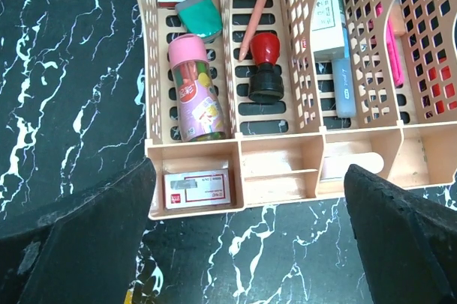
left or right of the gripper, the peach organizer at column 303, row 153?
right
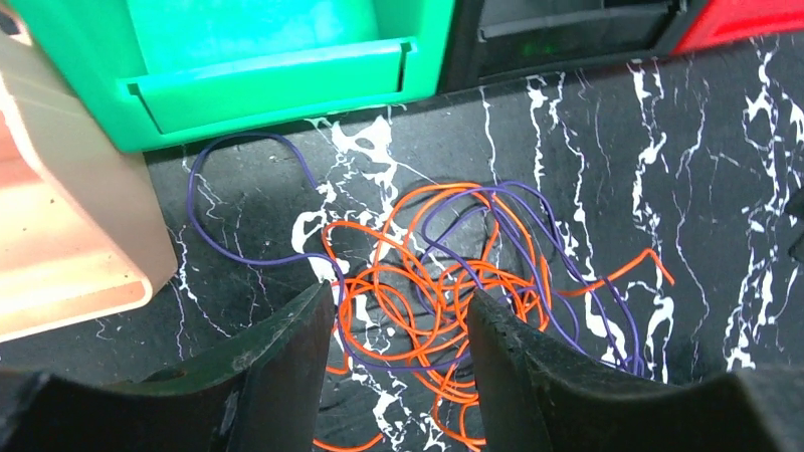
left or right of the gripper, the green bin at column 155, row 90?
left
